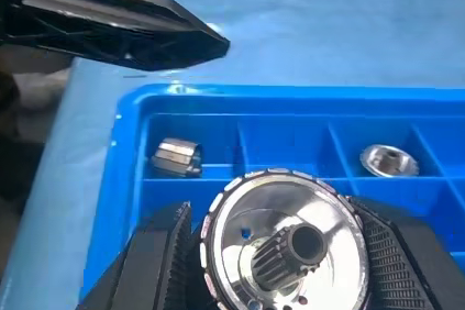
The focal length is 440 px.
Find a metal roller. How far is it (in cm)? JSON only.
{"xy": [279, 262], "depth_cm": 8.3}
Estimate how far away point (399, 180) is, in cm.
23.8
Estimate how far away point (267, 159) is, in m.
0.277
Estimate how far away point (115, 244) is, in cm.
17.5
